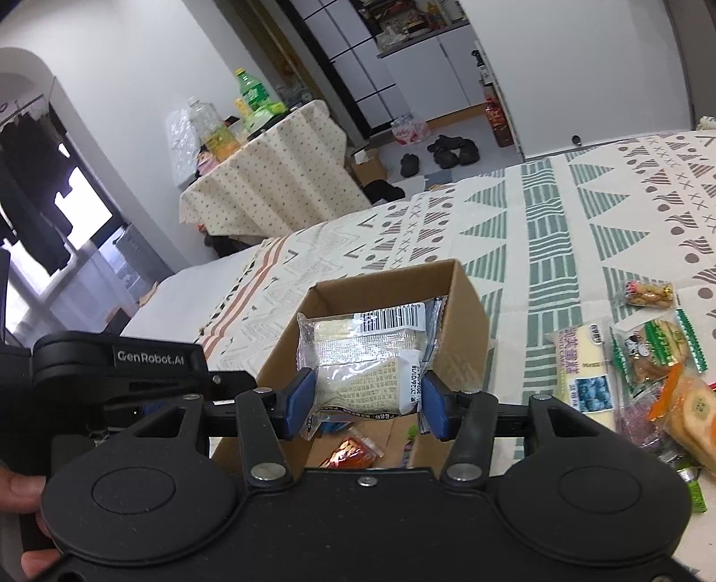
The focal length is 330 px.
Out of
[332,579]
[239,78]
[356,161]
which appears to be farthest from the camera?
[356,161]

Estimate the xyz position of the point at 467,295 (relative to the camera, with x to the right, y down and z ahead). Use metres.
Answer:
(0.075, 0.001, 0.243)

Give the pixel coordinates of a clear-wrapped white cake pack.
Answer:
(358, 367)

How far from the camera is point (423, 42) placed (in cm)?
196.5

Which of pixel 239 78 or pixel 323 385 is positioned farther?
pixel 239 78

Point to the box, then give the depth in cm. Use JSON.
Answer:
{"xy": [470, 314], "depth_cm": 24.2}

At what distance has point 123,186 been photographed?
1.323 m

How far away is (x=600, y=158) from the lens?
39.6 cm

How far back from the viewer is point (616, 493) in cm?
3.9

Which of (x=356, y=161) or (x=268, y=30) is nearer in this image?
(x=356, y=161)

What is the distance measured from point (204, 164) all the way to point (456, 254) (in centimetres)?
100.0

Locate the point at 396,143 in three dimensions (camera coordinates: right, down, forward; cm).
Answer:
(24.7, -125.6, 258.8)

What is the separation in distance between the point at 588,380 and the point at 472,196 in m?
0.391

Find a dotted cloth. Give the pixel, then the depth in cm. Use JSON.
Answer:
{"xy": [269, 179], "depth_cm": 86.8}

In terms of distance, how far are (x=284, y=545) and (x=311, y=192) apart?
92.5 centimetres

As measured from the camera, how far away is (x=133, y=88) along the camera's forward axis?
4.067 ft

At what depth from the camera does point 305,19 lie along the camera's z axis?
2.403 metres

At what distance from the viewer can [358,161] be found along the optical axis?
6.997 ft

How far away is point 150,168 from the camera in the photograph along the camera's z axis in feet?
4.678

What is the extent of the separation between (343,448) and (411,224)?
0.404 metres
